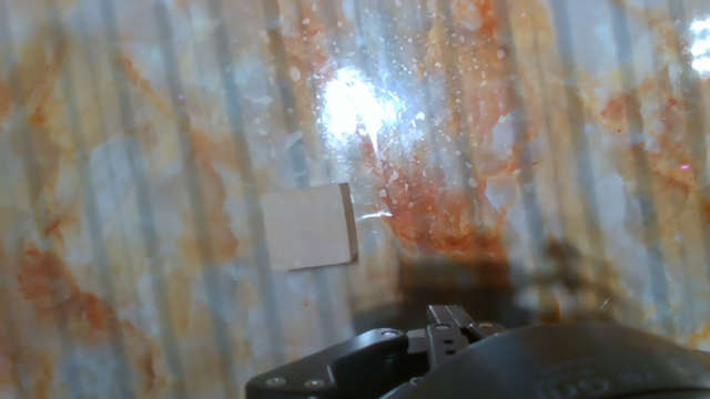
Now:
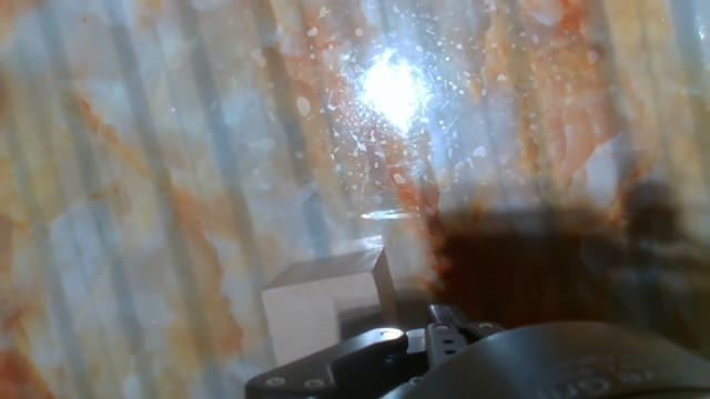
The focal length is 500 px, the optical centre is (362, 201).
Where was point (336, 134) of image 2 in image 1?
[318, 96]
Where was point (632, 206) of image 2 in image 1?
[523, 160]
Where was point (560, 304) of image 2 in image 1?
[471, 228]
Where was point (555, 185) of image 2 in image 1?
[471, 142]
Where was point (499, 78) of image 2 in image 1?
[436, 64]
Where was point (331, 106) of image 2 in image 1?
[315, 76]
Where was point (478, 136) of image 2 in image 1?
[420, 105]
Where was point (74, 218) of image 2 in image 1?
[111, 149]
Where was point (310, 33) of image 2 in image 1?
[304, 22]
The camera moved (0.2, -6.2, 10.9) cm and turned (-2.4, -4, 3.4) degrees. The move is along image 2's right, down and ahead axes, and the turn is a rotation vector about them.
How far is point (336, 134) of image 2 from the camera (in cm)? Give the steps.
Match in image 1: (318, 96)
Lens distortion: small
With the camera's turn undone = (318, 96) rotated by (2.4, 4, -3.4) degrees = (346, 76)
Shift in y = 76 - 134 = -58 px
Pixels from centre = 76 - 201 = -125 px
Depth = (focal length · move down - pixels from centre · move ahead) / shift = (500 · (-6.2) - (-125) · 10.9) / (-58) = (-3100 - (-1362.5)) / (-58) = -1737.5 / (-58) = 30.0 cm
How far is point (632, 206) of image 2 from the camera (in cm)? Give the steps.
Match in image 1: (523, 160)
Lens distortion: small
With the camera's turn undone = (523, 160) rotated by (2.4, 4, -3.4) degrees = (560, 127)
Shift in y = 127 - 206 = -79 px
Pixels from centre = 127 - 201 = -74 px
Depth = (focal length · move down - pixels from centre · move ahead) / shift = (500 · (-6.2) - (-74) · 10.9) / (-79) = (-3100 - (-806.6)) / (-79) = -2293.4 / (-79) = 29.0 cm
